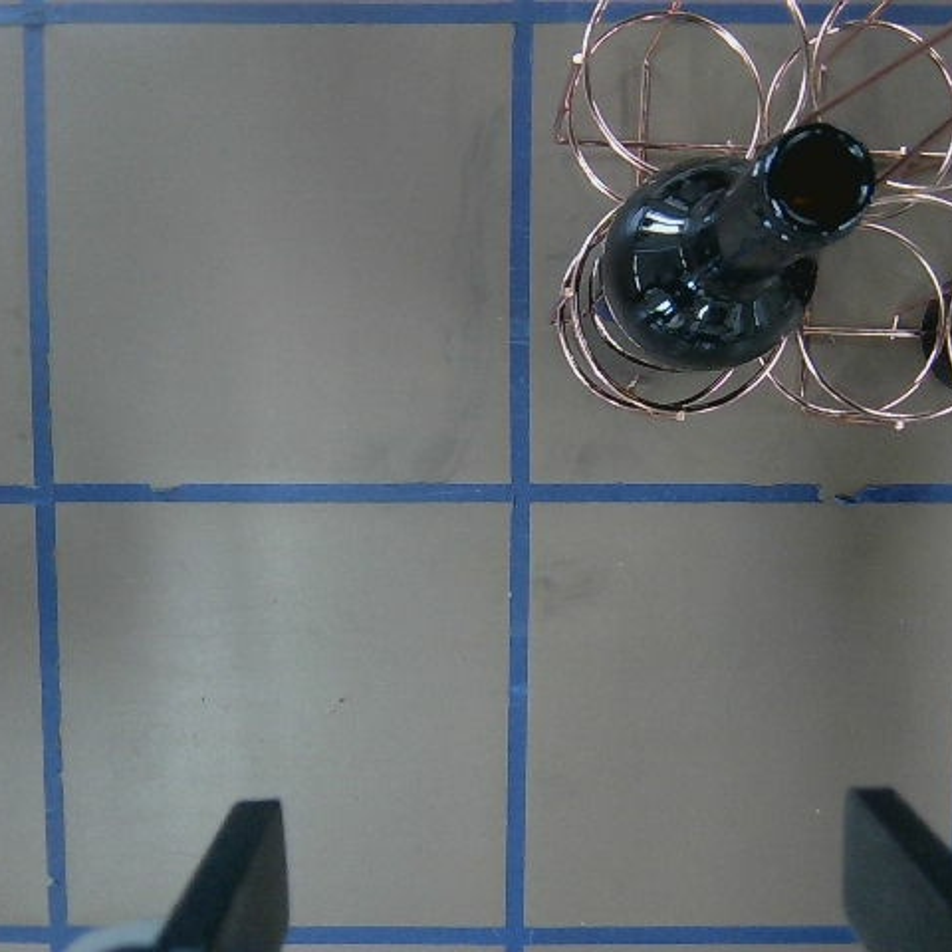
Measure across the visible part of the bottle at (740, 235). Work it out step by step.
Actual span ≈ 6.3 cm
Endpoints: (717, 161), (775, 346)
Apparent span = √((775 − 717)² + (346 − 161)²) = 194 px
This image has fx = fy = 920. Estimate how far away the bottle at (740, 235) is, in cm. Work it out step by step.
Depth = focal length × actual span / apparent span = 920 × 6.3 / 194 = 29.9 cm
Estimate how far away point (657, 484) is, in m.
0.471
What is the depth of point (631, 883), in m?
0.488
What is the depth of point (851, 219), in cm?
21.4
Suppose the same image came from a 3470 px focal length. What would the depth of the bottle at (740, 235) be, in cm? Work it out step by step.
Depth = focal length × actual span / apparent span = 3470 × 6.3 / 194 = 112.7 cm
